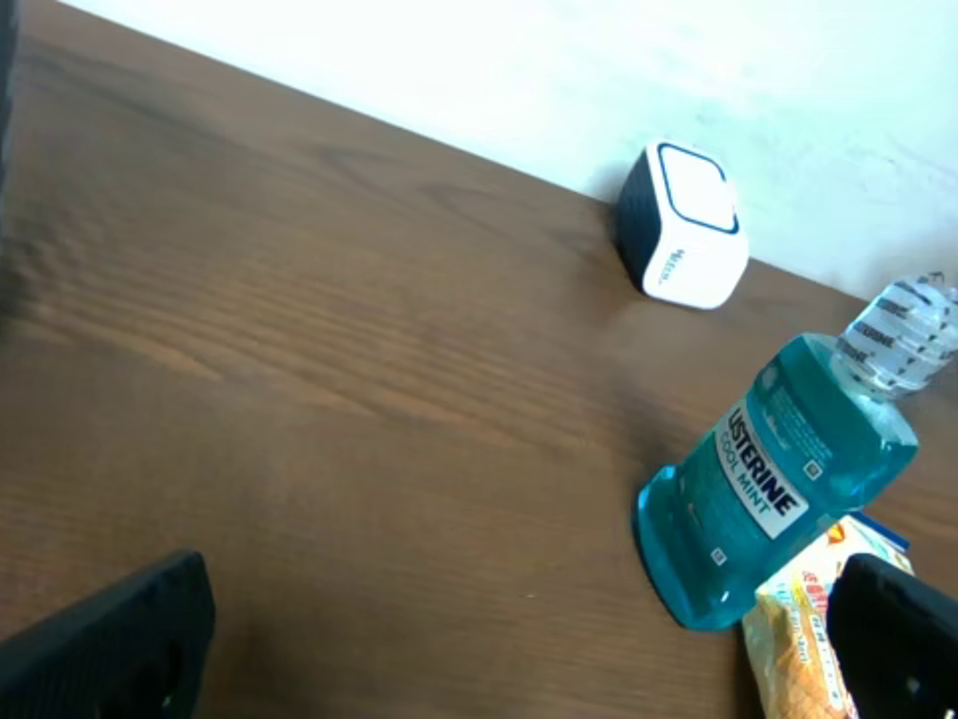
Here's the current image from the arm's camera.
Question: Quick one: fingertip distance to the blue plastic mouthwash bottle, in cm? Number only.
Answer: 18.3

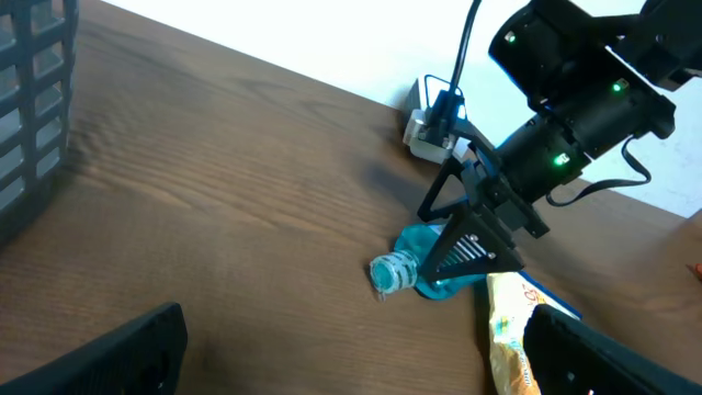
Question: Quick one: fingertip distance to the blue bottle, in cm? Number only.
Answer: 21.1

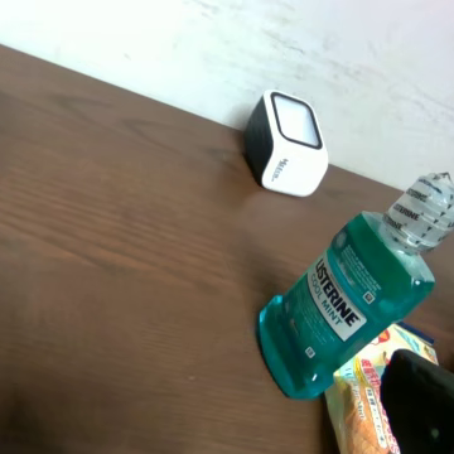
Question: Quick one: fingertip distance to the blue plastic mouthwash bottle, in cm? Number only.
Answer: 18.3

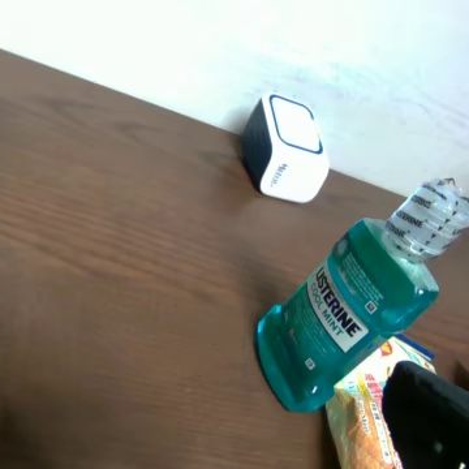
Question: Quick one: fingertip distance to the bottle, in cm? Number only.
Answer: 18.3

